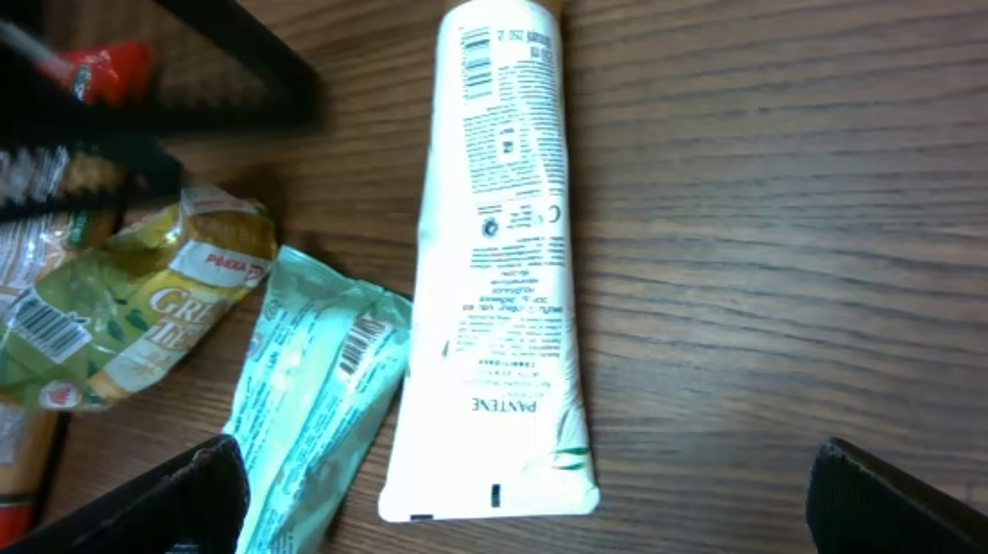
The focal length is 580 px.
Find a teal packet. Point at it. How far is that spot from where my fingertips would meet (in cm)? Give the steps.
Where the fingertips would meet: at (522, 469), depth ≈ 9.5 cm
Teal packet: at (327, 357), depth ≈ 23.5 cm
Forward = object depth - fingertip depth = 23.5 - 9.5 = 14.0 cm
Right of the fingertips ≈ -7.9 cm
Down from the fingertips ≈ 0.6 cm
Total distance = sqrt(forward^2 + right^2 + down^2) = sqrt(14.0^2 + (-7.9)^2 + 0.6^2) = 16.1 cm
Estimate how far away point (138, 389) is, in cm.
27.7
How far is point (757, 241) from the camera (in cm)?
21.2
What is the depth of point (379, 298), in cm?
25.3
